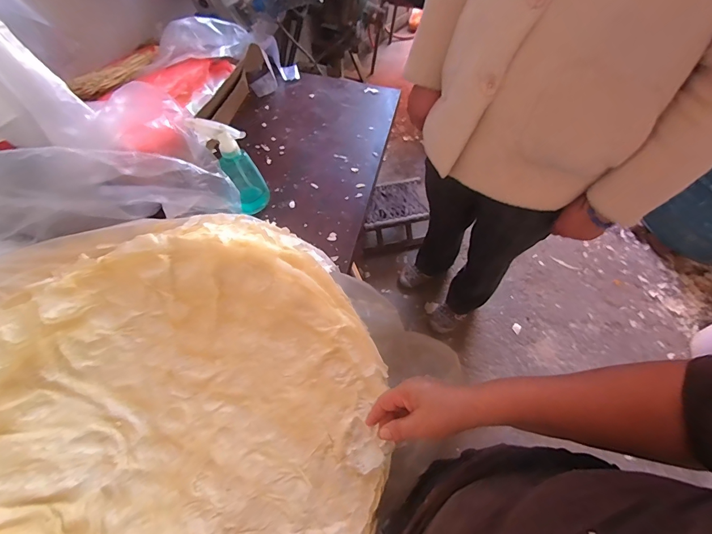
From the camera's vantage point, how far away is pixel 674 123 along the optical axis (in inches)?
21.10

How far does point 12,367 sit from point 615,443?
0.646m

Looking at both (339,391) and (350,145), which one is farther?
(350,145)

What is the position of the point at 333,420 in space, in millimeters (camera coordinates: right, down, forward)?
(-29, 195, 472)

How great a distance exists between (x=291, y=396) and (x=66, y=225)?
437 millimetres

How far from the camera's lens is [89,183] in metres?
0.547

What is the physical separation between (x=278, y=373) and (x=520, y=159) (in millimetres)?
508

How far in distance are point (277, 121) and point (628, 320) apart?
1.443 m

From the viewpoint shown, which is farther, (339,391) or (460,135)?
(460,135)

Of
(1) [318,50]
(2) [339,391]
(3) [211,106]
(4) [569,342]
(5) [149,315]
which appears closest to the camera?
(2) [339,391]

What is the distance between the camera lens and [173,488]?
44.8cm

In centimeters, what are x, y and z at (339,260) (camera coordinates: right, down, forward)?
(-3.0, -1.2, 68.3)

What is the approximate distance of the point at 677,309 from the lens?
1435mm

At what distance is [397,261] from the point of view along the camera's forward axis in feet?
5.138

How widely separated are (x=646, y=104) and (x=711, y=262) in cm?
143.3

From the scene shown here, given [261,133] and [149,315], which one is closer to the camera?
[149,315]

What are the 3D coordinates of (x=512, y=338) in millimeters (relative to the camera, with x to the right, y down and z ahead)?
(589, 267, 1392)

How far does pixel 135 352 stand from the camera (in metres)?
0.520

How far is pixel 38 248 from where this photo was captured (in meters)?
0.536

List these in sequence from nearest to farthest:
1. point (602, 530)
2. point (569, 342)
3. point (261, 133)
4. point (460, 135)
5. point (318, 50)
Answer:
point (602, 530), point (460, 135), point (261, 133), point (569, 342), point (318, 50)

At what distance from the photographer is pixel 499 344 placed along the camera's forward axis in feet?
4.528

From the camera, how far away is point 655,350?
136.3 centimetres

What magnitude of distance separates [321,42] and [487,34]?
4.200 feet
